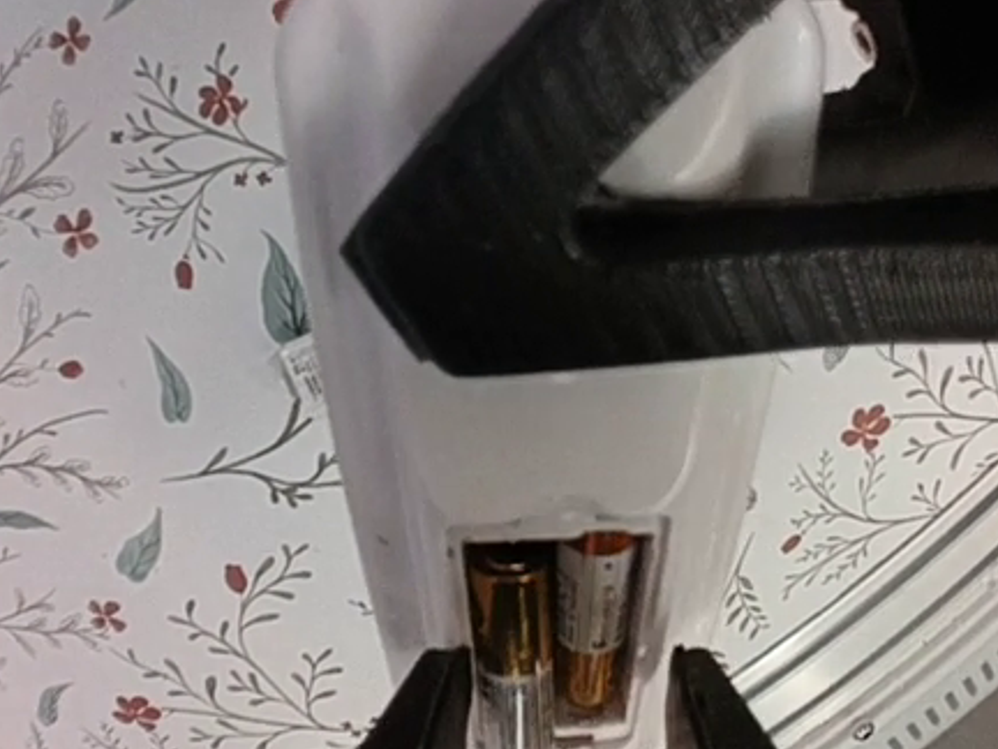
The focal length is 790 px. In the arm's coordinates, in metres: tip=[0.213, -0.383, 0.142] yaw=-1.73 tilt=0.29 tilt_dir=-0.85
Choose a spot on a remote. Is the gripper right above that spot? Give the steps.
Remote: at (525, 431)
Spot straight below the gripper: (561, 668)
Gap right in the image ≈ -0.006 m
Gap up in the image ≈ 0.042 m
Image right, in the arm's axes = (cos(yaw), sin(yaw)) = (cos(-1.73), sin(-1.73)) = (-0.159, -0.987)
Image up, in the arm's axes = (-sin(yaw), cos(yaw)) = (0.987, -0.159)
Move = gap right * image right + gap up * image up = -0.006 * (-0.159, -0.987) + 0.042 * (0.987, -0.159) = (0.042, -0.001) m
Target = tip + move = (0.213, -0.383) + (0.042, -0.001) = (0.255, -0.384) m
Length of the move = sqrt(0.042^2 + (-0.001)^2) = 0.042 m
Lined up (within 0.02 m)? 0.042 >= 0.02, so no
